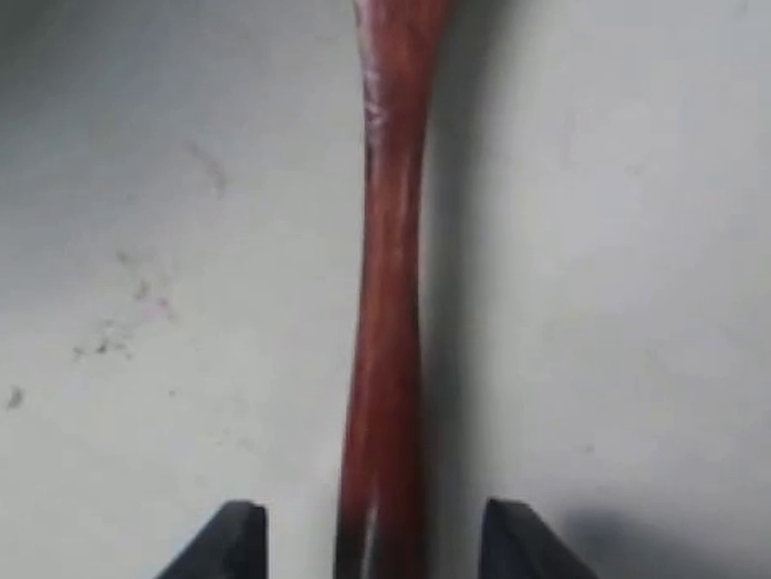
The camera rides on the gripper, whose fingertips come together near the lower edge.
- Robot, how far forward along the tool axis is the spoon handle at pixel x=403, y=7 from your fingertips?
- 1.8 cm
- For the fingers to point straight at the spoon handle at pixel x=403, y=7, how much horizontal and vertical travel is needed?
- Right: 0.4 cm, up: 7.5 cm
